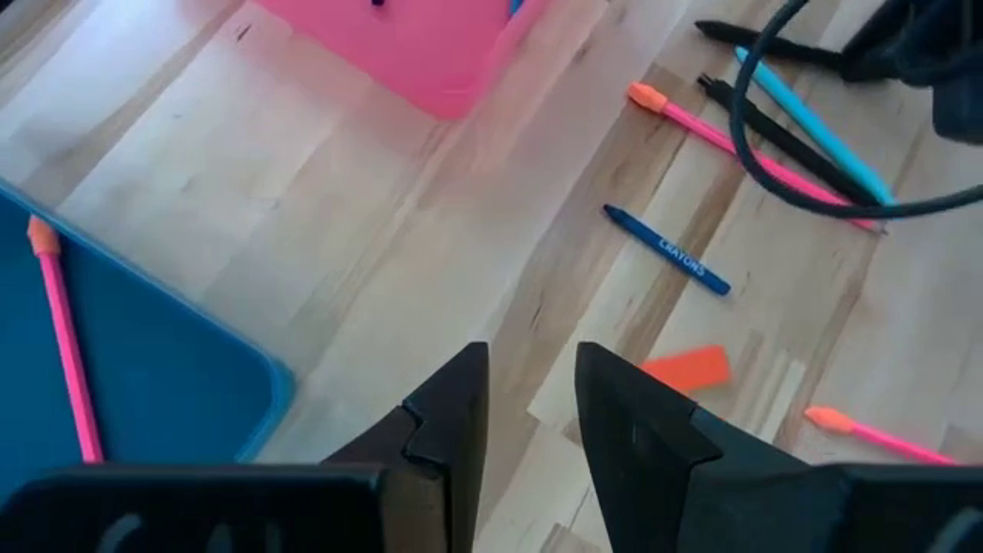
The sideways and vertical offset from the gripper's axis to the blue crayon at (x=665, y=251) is 90 mm right and 28 mm down.
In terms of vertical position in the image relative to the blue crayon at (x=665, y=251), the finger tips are further down.
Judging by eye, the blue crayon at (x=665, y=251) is 294 mm from the camera.
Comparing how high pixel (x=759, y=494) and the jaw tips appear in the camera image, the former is lower.
